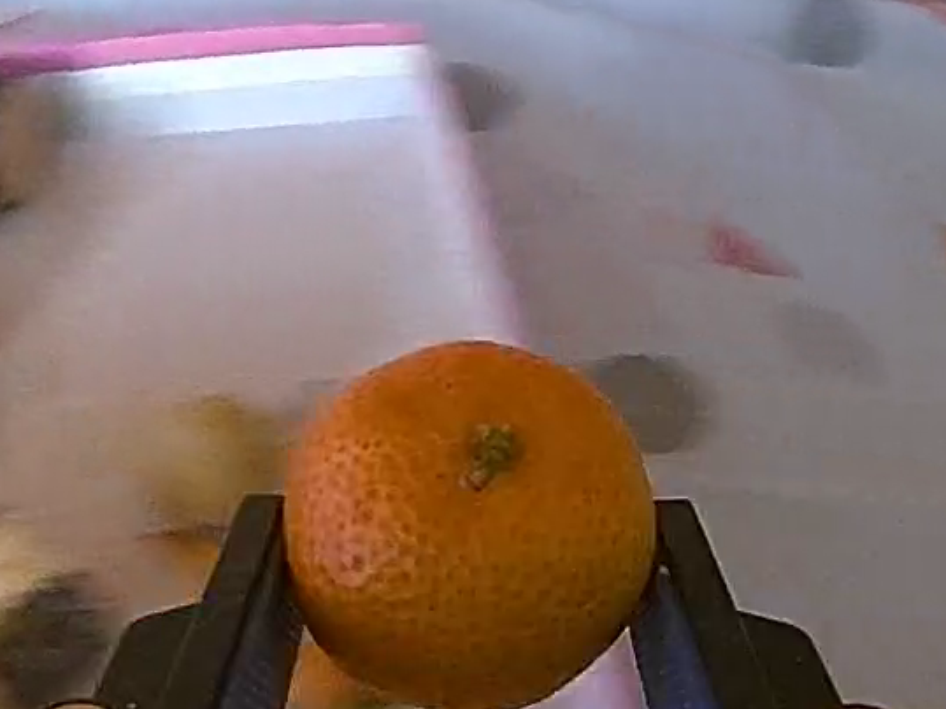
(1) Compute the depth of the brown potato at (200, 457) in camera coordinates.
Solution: ~195 millimetres
